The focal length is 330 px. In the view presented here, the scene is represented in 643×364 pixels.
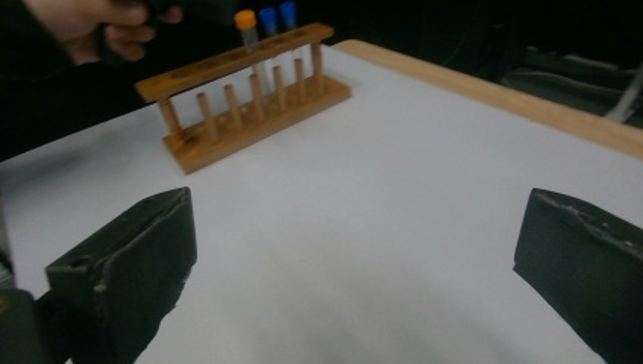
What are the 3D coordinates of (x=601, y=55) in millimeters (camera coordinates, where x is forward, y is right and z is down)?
(1702, 1464, -663)

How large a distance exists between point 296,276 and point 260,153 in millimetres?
165

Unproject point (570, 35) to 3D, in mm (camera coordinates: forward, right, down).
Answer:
(1746, 1341, -786)

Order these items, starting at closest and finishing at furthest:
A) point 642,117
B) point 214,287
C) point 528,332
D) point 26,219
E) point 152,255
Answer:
point 152,255
point 528,332
point 214,287
point 26,219
point 642,117

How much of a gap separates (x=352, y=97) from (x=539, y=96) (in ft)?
4.969

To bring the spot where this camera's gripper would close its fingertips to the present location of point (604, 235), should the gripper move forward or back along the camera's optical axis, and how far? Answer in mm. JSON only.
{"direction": "back", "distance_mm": 46}

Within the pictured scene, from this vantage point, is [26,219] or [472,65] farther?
[472,65]

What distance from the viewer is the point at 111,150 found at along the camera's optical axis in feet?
1.300

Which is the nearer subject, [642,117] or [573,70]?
[642,117]

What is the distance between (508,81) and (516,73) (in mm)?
97

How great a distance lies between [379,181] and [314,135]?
107 millimetres

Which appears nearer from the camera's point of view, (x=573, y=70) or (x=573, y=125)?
(x=573, y=125)

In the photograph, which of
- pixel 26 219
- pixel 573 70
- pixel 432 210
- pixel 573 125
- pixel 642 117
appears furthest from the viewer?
pixel 573 70

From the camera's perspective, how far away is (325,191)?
0.320 metres

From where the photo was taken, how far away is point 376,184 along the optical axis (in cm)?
32.3

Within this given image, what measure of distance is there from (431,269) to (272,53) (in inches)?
11.29

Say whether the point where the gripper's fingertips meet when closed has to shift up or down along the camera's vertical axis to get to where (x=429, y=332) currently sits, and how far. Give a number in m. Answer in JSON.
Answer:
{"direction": "down", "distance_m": 0.091}

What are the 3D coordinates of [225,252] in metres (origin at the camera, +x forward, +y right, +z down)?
(0.276, -0.080, 0.059)

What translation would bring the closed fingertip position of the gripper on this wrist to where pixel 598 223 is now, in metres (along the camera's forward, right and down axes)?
(-0.044, 0.049, 0.000)

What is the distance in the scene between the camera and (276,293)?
0.806ft

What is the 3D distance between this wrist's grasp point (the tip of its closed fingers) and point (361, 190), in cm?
20.9

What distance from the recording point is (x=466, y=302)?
230 mm

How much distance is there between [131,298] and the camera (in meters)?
0.064

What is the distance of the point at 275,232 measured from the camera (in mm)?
288

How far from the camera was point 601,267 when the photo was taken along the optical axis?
0.067 meters

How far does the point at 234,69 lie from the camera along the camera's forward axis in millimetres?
358

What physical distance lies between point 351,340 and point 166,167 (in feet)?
0.888
